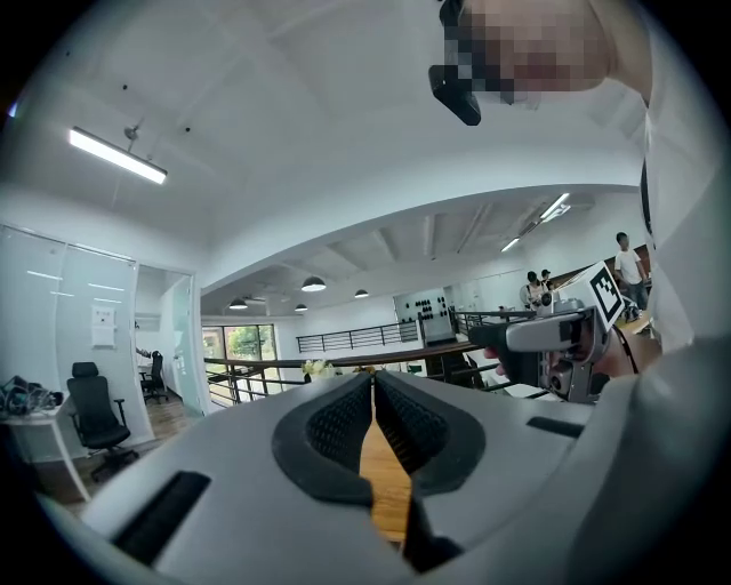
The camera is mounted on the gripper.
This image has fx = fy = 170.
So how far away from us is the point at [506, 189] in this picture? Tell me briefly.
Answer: 1.14 m.
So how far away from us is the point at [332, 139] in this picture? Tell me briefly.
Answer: 1.70 m.
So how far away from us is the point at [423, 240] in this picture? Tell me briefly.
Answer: 5.75 m.
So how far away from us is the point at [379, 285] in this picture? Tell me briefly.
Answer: 7.65 m.
